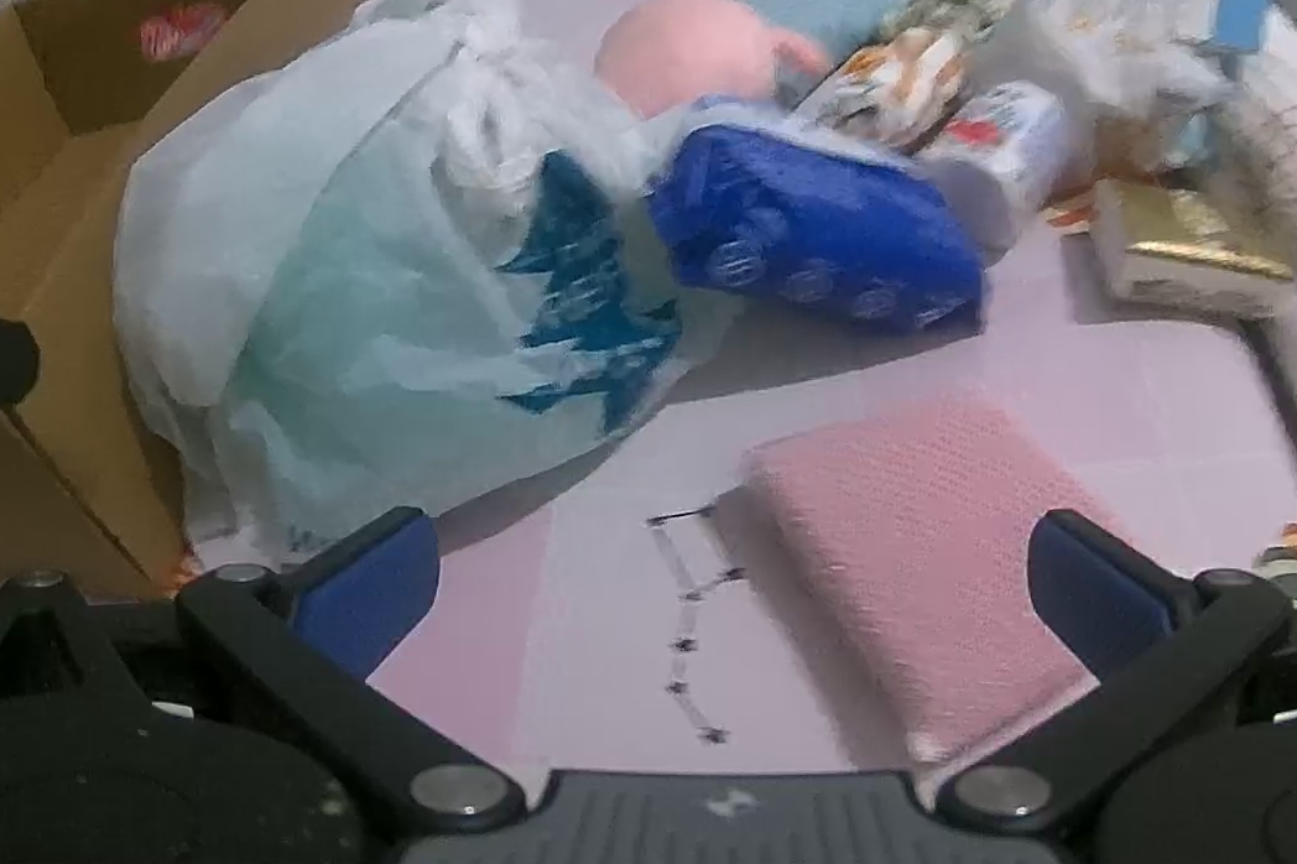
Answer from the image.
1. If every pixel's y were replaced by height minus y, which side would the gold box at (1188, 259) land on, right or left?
Right.
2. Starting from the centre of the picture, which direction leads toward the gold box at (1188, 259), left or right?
Right.
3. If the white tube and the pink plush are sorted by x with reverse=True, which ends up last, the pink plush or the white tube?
The pink plush.
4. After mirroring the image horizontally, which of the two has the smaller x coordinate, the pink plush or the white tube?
The white tube.
